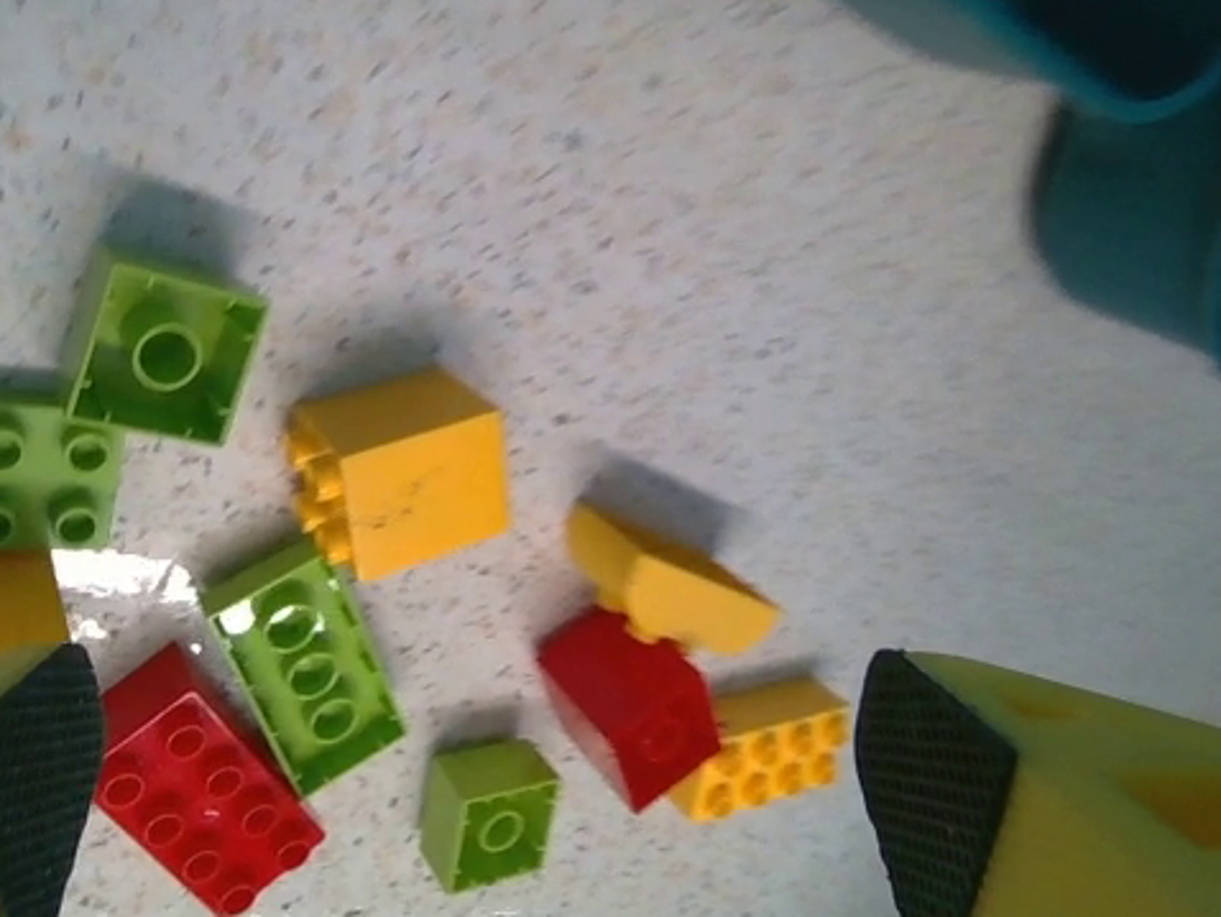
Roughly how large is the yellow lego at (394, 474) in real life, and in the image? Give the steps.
Actual size ≈ 5.0 cm
Edges: (293, 502), (503, 446)
Apparent size = √((503 - 293)² + (502 - 446)²) = 217 px
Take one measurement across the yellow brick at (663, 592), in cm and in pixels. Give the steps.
Actual size ≈ 6.2 cm
Edges: (570, 552), (763, 635)
Apparent size = √((763 - 570)² + (635 - 552)²) = 210 px
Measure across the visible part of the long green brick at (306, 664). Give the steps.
Actual size ≈ 3.1 cm
Edges: (249, 693), (365, 635)
Apparent size = √((365 - 249)² + (693 - 635)²) = 130 px
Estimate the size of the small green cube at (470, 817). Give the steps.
Actual size ≈ 3.8 cm
Edges: (422, 826), (556, 802)
Apparent size = √((556 - 422)² + (826 - 802)²) = 136 px
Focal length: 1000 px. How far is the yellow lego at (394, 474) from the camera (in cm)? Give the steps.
Distance = focal length · actual size / apparent size = 1000 · 5.0 / 217 = 23.0 cm
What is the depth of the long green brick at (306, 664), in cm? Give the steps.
Distance = focal length · actual size / apparent size = 1000 · 3.1 / 130 = 23.8 cm
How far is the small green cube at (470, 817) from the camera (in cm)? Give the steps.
Distance = focal length · actual size / apparent size = 1000 · 3.8 / 136 = 27.9 cm
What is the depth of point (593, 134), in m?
0.247
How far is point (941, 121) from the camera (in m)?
0.303
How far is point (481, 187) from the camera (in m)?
0.237
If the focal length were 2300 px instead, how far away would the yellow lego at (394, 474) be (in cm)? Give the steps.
Distance = focal length · actual size / apparent size = 2300 · 5.0 / 217 = 53.0 cm
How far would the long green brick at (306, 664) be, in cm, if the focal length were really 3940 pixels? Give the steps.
Distance = focal length · actual size / apparent size = 3940 · 3.1 / 130 = 94.0 cm
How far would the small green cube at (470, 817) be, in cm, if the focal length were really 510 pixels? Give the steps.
Distance = focal length · actual size / apparent size = 510 · 3.8 / 136 = 14.2 cm
